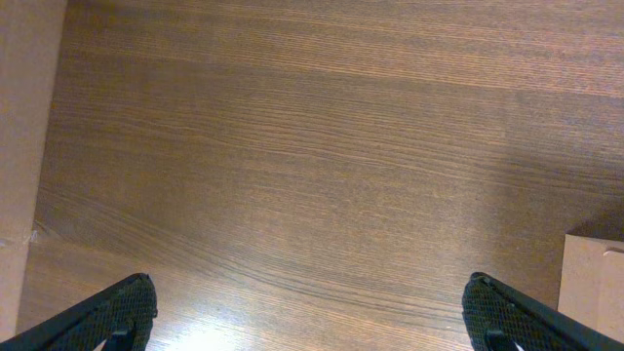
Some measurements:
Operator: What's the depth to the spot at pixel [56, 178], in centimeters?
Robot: 46.9 cm, roughly.
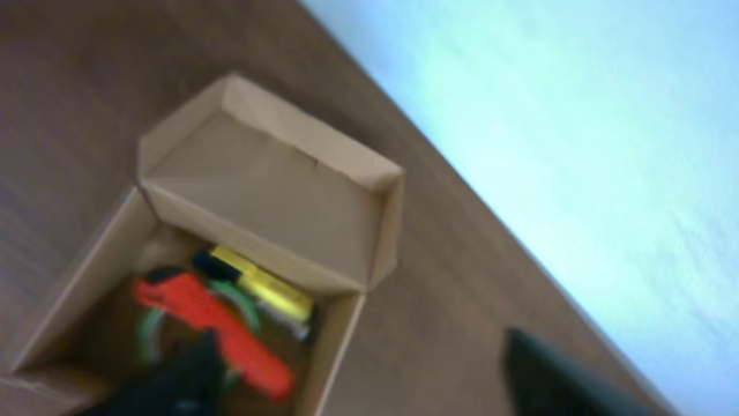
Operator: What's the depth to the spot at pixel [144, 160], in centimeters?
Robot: 27.5 cm, roughly.
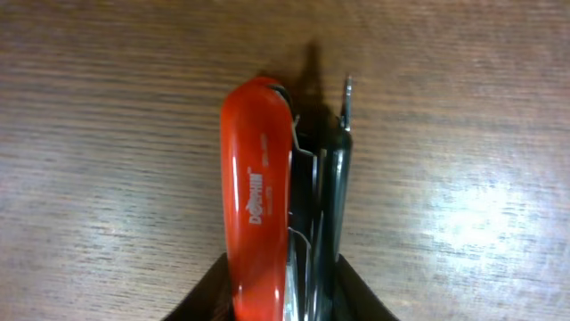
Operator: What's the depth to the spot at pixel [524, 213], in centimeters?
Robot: 8.5 cm, roughly.
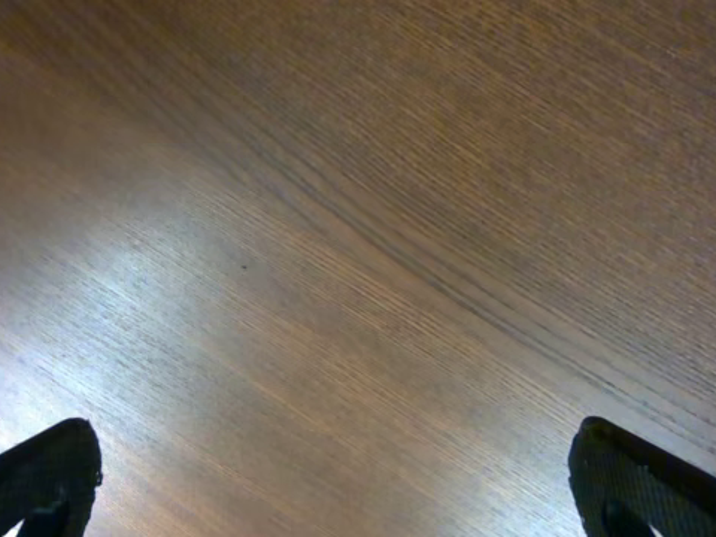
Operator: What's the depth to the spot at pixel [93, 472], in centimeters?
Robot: 9.3 cm, roughly.
